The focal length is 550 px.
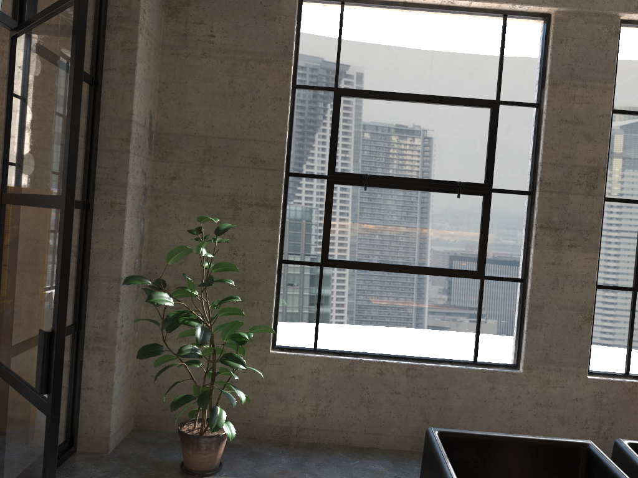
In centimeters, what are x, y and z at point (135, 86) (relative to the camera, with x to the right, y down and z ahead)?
(-114, -95, 343)

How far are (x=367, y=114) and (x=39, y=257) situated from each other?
8.14 feet

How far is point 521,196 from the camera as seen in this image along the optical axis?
3939 mm

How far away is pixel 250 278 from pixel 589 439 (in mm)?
2652

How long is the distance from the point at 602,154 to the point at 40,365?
367cm

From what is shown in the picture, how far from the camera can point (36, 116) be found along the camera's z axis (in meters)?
2.24

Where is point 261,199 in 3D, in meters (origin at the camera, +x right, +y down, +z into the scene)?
(-0.40, -0.28, 3.88)

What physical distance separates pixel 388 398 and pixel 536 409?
1045mm

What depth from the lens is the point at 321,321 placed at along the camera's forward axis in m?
3.97

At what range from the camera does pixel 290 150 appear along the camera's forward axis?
3.91 metres

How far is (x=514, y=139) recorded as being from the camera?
3929 mm

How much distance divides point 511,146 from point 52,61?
3.00 meters

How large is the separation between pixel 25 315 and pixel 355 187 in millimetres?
2339

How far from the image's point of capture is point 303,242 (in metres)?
3.96

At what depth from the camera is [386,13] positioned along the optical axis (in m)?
3.91

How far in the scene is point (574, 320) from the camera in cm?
388

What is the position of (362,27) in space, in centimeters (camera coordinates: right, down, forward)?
(31, -150, 391)

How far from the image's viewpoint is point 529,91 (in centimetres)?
392
